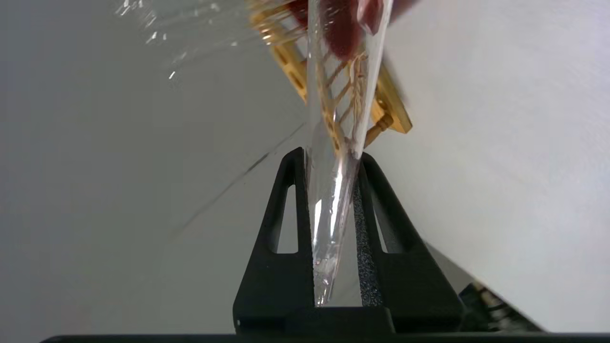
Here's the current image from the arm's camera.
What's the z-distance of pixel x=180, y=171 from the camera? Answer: 51.9cm.
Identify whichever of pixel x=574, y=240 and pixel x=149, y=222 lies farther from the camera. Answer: Pixel x=149, y=222.
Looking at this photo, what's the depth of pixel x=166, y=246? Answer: 55.2cm.
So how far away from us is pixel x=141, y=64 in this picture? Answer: 43.9cm.
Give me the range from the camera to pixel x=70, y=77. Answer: 41.5cm.
